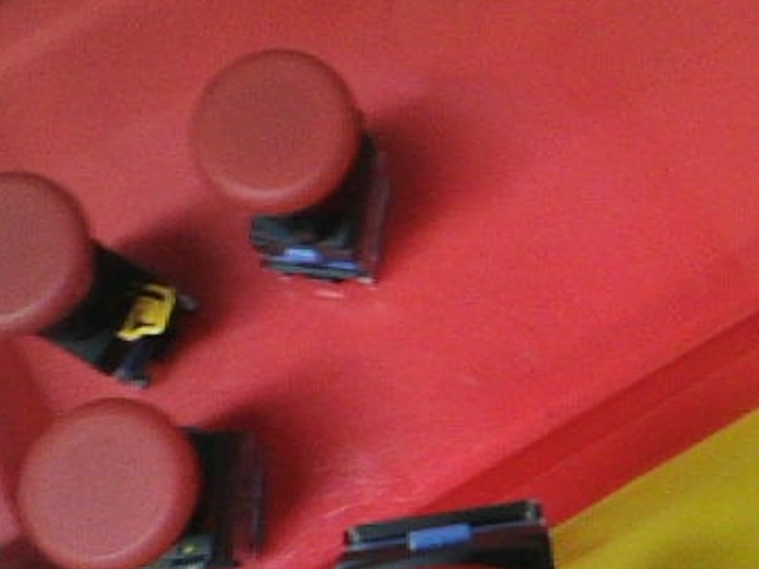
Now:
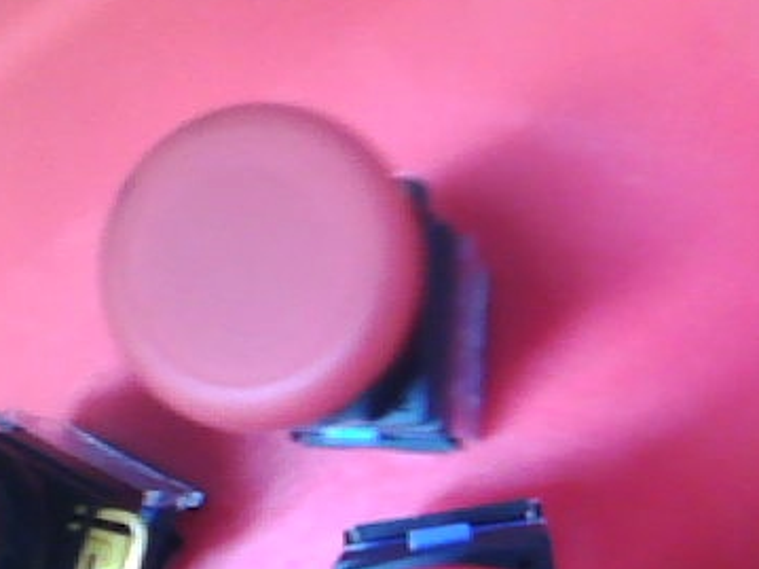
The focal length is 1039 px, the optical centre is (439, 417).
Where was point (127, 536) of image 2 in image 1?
[162, 301]
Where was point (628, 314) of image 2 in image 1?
[472, 217]
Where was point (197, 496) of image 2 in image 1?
[193, 304]
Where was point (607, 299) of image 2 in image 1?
[460, 207]
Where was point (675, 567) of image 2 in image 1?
[485, 367]
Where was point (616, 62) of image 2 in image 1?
[478, 67]
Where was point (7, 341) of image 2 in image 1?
hidden
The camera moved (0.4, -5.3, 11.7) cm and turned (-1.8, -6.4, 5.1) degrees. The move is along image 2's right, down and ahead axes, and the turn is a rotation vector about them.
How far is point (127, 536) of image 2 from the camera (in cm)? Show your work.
Same point in image 1: (162, 301)
Lens distortion: small
With the camera's turn undone = (162, 301) rotated by (1.8, 6.4, -5.1) degrees = (272, 290)
Disparity in y = 290 - 536 = -246 px
Pixels from centre = 290 - 417 = -127 px
Depth = (focal length * move down - pixels from centre * move ahead) / disparity = (1039 * (-5.3) - (-127) * 11.7) / (-246) = (-5506.7 - (-1485.9)) / (-246) = -4020.8 / (-246) = 16.3 cm
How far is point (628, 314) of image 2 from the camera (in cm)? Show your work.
Same point in image 1: (472, 217)
Lens distortion: small
With the camera's turn undone = (472, 217) rotated by (1.8, 6.4, -5.1) degrees = (570, 174)
Disparity in y = 174 - 314 = -140 px
Pixels from centre = 174 - 417 = -243 px
Depth = (focal length * move down - pixels from centre * move ahead) / disparity = (1039 * (-5.3) - (-243) * 11.7) / (-140) = (-5506.7 - (-2843.1)) / (-140) = -2663.6 / (-140) = 19.0 cm
